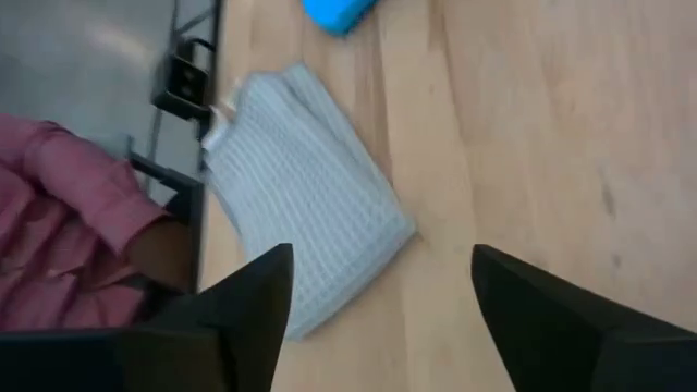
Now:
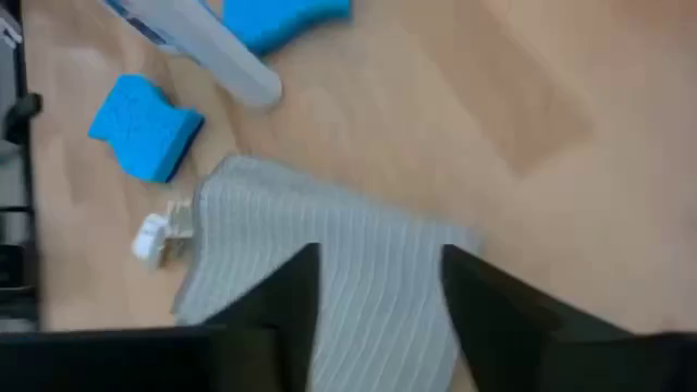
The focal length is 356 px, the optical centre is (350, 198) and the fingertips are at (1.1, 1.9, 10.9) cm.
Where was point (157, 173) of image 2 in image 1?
[339, 20]
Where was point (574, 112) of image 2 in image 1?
out of view
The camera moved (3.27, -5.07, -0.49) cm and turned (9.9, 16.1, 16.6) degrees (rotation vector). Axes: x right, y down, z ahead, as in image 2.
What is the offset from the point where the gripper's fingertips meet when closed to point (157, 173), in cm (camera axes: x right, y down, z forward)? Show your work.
In image 1: (339, 20)
Lens distortion: small
Corrected for the turn = (339, 20) rotated by (-9.9, -16.1, -16.6) degrees = (198, 107)
Disparity in y = 107 - 173 = -66 px
Pixels from centre = 107 - 198 = -91 px
Depth = (focal length * move down - pixels from centre * move ahead) / disparity = (356 * (-5.07) - (-91) * (-0.49)) / (-66) = (-1804.92 - 44.59) / (-66) = -1849.51 / (-66) = 28.0 cm
Right of the camera: about -15.4 cm
Down from the camera: about -2.0 cm
From the fingertips = (right, down, depth) - fingertips = (-15.4, -2.0, 28.0) - (1.1, 1.9, 10.9) = (-16.5, -3.9, 17.1) cm
Between the fingers? no
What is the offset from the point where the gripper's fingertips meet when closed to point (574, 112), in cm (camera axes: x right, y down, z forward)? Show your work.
In image 1: out of view, so can't triangulate
Depth: about 19.0 cm
Right of the camera = (x - centre x) * depth / focal length = (574 - 350) * 19.0 / 356 = 12.0 cm
Down from the camera = (y - centre y) * depth / focal length = (112 - 198) * 19.0 / 356 = -4.6 cm
From the fingertips = (right, down, depth) - fingertips = (12.0, -4.6, 19.0) - (1.1, 1.9, 10.9) = (10.9, -6.5, 8.1) cm
Between the fingers? no
